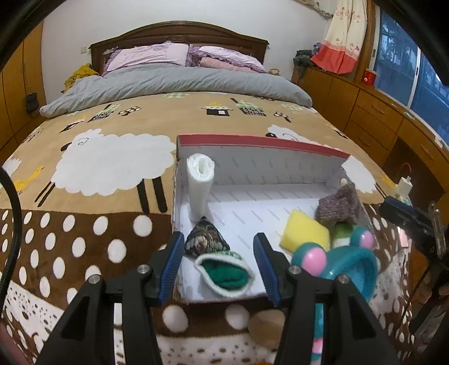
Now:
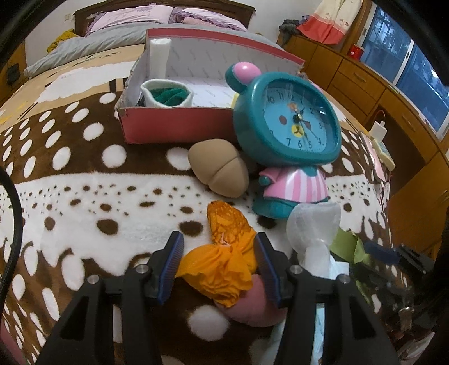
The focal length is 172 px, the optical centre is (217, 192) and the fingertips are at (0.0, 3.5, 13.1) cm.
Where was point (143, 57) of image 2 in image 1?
[179, 172]
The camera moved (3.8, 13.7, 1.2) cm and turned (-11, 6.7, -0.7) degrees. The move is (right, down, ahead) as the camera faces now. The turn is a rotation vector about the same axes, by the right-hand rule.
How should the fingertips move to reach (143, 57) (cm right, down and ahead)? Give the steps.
In image 1: (179, 172)
Lens distortion: too large to triangulate
Depth ≈ 17.6 cm
Right of the camera ≈ -10.7 cm
Down from the camera ≈ -19.7 cm
Offset = (right, down, depth) - fingertips = (-10.7, -19.7, 17.6) - (0.0, 3.5, 13.1) = (-10.7, -23.2, 4.5) cm
Between the fingers? no
